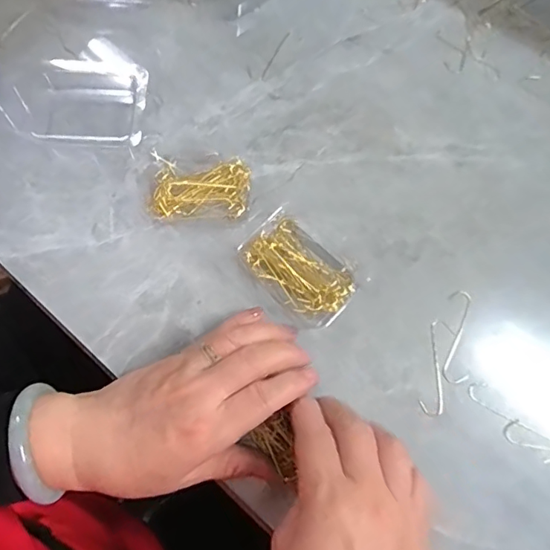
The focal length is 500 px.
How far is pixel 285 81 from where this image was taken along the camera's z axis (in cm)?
40.7

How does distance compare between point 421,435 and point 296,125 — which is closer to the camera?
point 421,435

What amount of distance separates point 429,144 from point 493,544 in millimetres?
270

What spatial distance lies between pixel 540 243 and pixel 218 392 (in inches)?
10.34

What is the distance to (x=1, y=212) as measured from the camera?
13.58 inches

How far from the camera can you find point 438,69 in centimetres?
42.9

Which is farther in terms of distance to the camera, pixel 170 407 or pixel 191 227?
pixel 191 227

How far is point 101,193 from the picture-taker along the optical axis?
14.13 inches

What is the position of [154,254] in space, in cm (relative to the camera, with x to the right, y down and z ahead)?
(-8.9, -1.6, 35.0)

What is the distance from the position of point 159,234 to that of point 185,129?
91 millimetres

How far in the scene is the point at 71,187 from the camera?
1.172 ft

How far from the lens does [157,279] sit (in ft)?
1.132

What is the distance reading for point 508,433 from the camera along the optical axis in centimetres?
34.9

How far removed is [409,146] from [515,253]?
108 millimetres

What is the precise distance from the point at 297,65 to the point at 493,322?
24.7 cm

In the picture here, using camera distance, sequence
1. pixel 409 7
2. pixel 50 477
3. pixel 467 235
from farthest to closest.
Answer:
1. pixel 409 7
2. pixel 467 235
3. pixel 50 477

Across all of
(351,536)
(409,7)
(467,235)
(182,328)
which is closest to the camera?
(351,536)

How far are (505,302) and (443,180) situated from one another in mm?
97

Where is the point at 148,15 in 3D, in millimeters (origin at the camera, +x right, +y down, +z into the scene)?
(-114, -232, 409)

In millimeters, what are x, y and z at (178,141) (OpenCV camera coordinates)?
(-78, -106, 374)

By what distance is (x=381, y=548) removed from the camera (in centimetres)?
24.8

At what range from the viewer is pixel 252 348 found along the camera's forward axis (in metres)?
0.300

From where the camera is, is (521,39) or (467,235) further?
(521,39)
